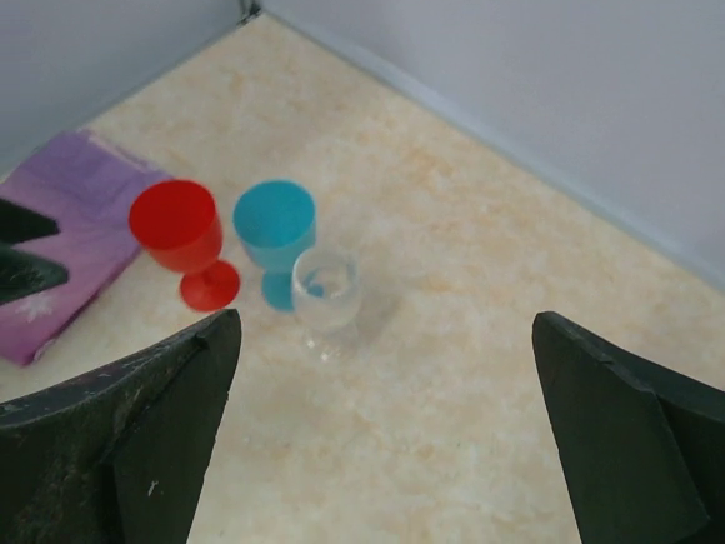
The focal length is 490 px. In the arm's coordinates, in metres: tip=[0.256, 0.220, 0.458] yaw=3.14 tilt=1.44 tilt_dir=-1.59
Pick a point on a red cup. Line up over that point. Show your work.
Red cup: at (173, 219)
Spot straight below the gripper: (347, 490)
Offset right in the picture: about -0.201 m
Offset up in the picture: about 0.244 m
Picture right, in the arm's axes = (cos(yaw), sin(yaw)) = (cos(3.14), sin(3.14)) = (-1.000, 0.002)
Picture up, in the arm's axes = (-sin(yaw), cos(yaw)) = (-0.002, -1.000)
Move = offset right * picture right + offset up * picture up = -0.201 * (-1.000, 0.002) + 0.244 * (-0.002, -1.000) = (0.201, -0.244) m
New position = tip + move = (0.256, 0.220) + (0.201, -0.244) = (0.457, -0.024) m
Distance to move = sqrt(0.201^2 + (-0.244)^2) = 0.316 m
Lined up before the move (within 0.02 m)? 0.316 >= 0.02, so no
